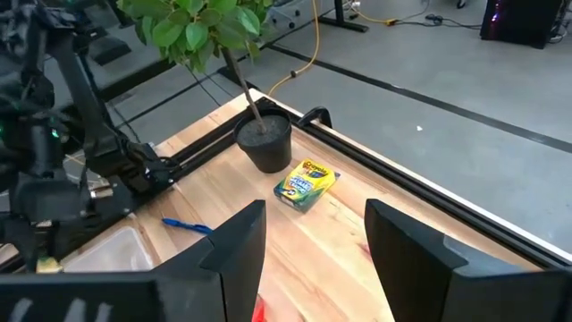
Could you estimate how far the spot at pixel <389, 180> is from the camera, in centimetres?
55.2 centimeters.
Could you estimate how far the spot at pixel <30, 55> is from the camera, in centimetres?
41.9 centimeters.
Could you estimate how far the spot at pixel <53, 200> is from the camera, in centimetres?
36.1 centimeters.
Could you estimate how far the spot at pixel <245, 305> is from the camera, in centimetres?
7.6 centimeters.
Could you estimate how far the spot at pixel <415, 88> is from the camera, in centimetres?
218.2 centimeters.
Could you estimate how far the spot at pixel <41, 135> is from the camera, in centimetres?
35.5 centimeters.
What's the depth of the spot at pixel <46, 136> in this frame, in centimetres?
36.1 centimeters.
